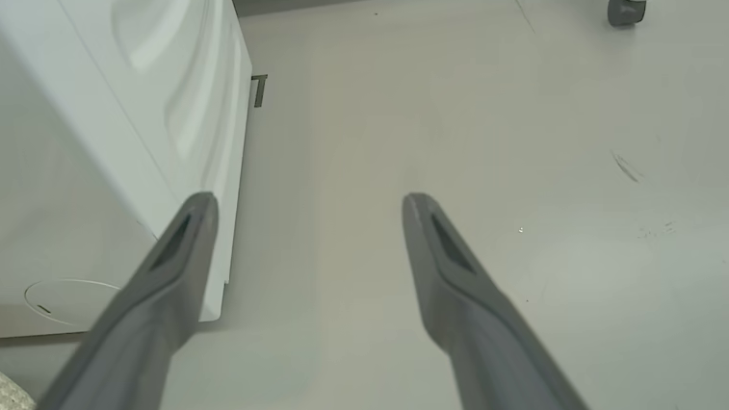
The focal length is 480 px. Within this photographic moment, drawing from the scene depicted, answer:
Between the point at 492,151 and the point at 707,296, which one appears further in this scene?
the point at 492,151

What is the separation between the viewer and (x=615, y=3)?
742 mm

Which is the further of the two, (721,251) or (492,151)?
(492,151)

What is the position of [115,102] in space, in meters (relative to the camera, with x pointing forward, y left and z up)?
(0.304, 0.173, 0.071)

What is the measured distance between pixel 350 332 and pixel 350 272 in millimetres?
70

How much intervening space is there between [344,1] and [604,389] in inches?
30.71

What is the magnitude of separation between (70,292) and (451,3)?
30.00 inches

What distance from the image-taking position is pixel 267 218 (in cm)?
57.8

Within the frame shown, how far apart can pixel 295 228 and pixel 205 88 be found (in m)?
0.194

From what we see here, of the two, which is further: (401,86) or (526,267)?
(401,86)

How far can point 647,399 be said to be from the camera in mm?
415

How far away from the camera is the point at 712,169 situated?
1.851 feet

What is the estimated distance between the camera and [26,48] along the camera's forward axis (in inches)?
8.51

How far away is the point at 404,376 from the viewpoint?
441 millimetres

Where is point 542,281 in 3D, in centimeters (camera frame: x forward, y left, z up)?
(49.4, -17.0, -7.5)

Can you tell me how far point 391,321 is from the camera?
1.570 feet

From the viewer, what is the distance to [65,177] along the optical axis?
27.8 centimetres
